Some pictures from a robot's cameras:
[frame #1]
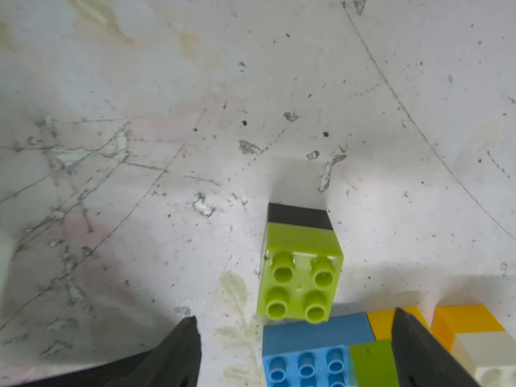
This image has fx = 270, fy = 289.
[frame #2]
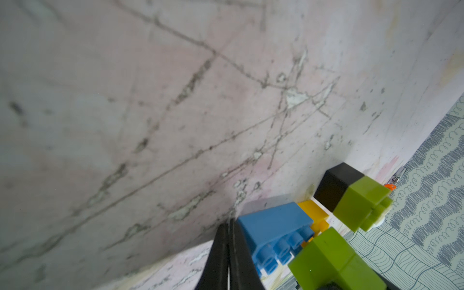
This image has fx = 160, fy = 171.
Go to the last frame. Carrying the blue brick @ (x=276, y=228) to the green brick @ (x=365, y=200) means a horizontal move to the right in the frame.
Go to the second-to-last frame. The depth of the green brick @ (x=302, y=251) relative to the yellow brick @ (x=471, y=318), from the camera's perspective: closer.
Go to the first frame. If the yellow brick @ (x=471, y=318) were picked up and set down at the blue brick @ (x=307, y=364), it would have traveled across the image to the left.
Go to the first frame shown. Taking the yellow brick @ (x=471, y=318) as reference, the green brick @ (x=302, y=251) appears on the left side in the photo.
